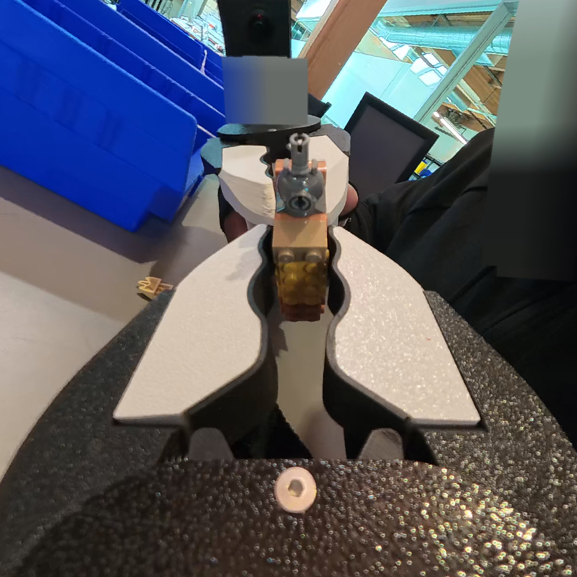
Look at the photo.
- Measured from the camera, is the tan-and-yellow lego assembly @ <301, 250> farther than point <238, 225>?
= No
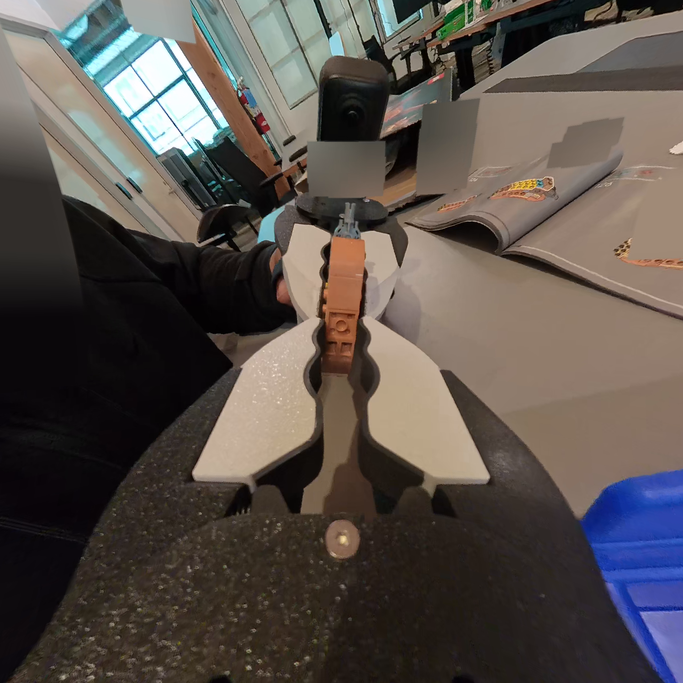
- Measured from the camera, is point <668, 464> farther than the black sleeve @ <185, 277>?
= No
